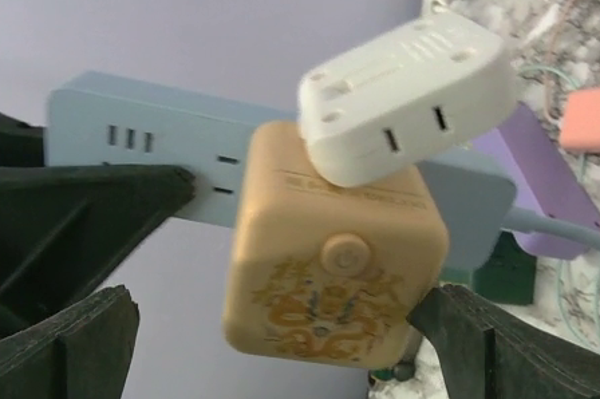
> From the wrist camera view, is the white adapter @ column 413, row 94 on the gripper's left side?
Nope.
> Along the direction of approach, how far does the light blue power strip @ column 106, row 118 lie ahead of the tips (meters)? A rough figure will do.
0.07m more.
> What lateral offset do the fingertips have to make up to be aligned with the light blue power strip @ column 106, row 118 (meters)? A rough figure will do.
About 0.06m left, I think.
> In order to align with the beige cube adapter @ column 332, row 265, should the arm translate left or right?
right
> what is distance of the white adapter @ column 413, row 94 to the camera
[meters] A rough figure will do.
Its depth is about 0.12m.
